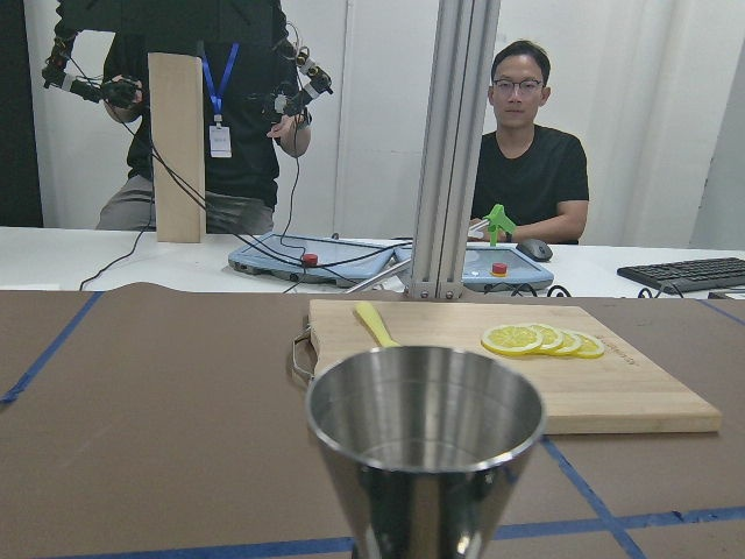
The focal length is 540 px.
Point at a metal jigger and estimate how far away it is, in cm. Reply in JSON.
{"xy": [427, 431], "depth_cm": 16.2}
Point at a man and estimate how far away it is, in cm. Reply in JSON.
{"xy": [531, 171], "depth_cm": 175.5}
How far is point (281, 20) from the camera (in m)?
1.124
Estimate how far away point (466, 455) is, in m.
0.158
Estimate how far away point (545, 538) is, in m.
0.319
